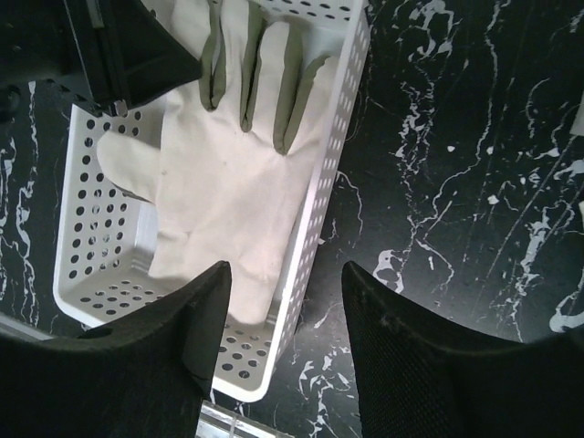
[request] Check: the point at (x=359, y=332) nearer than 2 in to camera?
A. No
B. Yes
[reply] A. No
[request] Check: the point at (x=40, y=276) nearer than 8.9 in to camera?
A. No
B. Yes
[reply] A. No
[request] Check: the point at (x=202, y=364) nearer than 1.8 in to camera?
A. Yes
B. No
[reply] B. No
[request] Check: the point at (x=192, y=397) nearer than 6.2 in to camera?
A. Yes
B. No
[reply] A. Yes
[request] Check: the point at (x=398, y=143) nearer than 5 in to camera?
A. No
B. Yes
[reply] A. No
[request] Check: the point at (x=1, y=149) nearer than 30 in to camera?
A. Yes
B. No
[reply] A. Yes
